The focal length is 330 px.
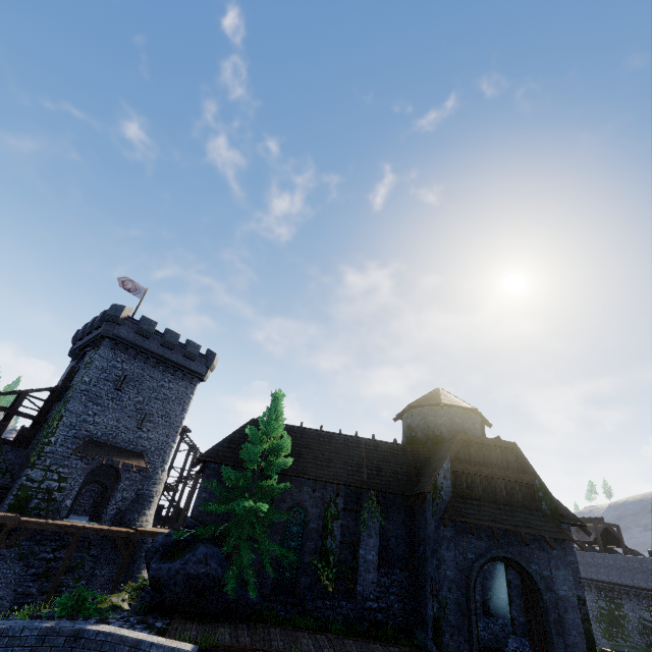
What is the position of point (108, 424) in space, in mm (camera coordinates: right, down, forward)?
(-18650, 8430, 27953)

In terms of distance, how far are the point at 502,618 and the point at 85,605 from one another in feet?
76.2

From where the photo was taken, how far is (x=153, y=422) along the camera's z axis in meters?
30.7

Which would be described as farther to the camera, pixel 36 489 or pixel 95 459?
pixel 95 459

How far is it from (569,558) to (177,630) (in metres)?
19.7

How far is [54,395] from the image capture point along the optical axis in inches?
1120

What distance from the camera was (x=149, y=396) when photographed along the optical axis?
31016mm

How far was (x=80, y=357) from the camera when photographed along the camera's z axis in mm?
32688

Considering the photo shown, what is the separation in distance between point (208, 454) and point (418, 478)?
12.2m

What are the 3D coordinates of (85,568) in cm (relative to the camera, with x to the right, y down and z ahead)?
(-1781, 1796, 2409)

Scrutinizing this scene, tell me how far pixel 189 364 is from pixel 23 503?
52.0ft

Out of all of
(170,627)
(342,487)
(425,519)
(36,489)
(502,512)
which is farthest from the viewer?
(36,489)

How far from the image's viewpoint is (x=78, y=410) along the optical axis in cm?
2662

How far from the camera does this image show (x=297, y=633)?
12758 mm

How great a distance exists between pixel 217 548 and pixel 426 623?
9990 mm

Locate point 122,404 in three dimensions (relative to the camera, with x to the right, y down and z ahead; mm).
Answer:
(-18167, 7057, 29141)

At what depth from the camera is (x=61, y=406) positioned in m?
26.6

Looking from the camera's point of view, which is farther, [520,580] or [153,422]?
[153,422]

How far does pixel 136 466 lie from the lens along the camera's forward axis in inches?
1133

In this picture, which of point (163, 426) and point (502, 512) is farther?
point (163, 426)

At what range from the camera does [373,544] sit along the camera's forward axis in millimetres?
17062

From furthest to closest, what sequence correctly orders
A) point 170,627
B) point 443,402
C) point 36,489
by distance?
point 36,489 → point 443,402 → point 170,627

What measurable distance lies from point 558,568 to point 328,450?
1217 cm
